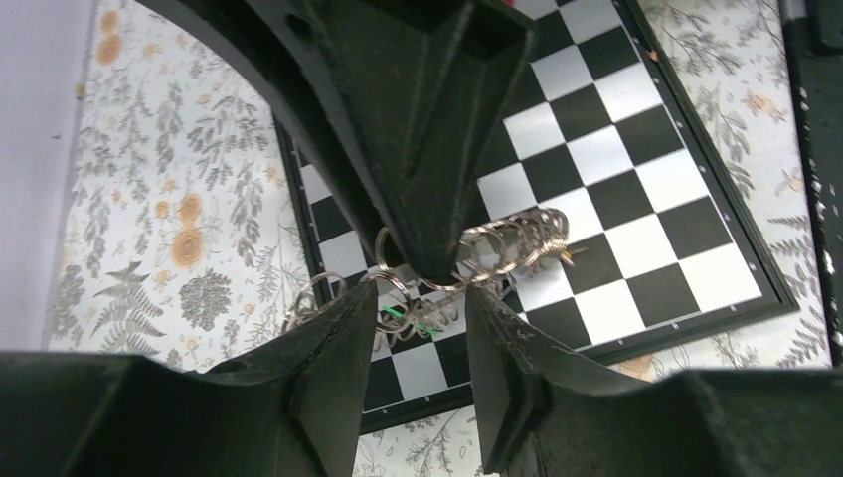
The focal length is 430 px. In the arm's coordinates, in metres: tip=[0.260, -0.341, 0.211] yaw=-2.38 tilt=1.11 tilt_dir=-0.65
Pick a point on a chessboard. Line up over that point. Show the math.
Chessboard: at (601, 153)
Going straight down, the gripper lands at: (493, 317)
Error right in the image ≈ 0.084 m
Error up in the image ≈ 0.116 m
Image right, in the arm's axes = (cos(yaw), sin(yaw)) = (cos(-2.38), sin(-2.38)) = (-0.724, -0.690)
Image up, in the arm's axes = (-sin(yaw), cos(yaw)) = (0.690, -0.724)
Move = error right × image right + error up × image up = 0.084 × (-0.724, -0.690) + 0.116 × (0.690, -0.724) = (0.019, -0.142) m
Goal = tip + move = (0.260, -0.341) + (0.019, -0.142) = (0.279, -0.483) m
Length of the move = √(0.019² + (-0.142)²) = 0.143 m
Lined up already (within 0.02 m)? 0.143 ≥ 0.02, so no
